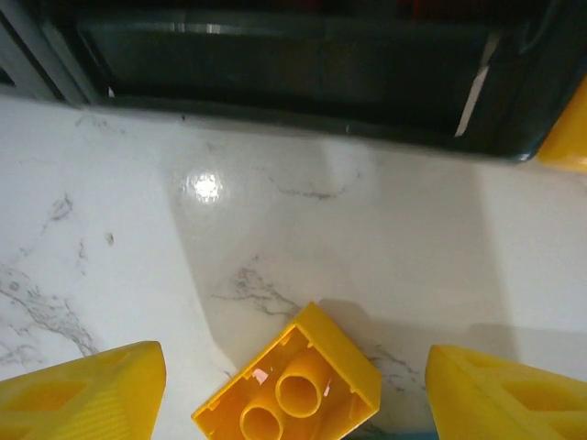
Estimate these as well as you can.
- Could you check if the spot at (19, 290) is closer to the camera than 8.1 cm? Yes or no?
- no
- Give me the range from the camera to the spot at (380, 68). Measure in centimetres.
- 7.0 cm
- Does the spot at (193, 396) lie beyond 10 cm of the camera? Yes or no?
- yes
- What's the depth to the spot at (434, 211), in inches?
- 4.2 in
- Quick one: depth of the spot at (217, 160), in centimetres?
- 12.6 cm
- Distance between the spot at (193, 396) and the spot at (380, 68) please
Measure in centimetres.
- 12.8 cm
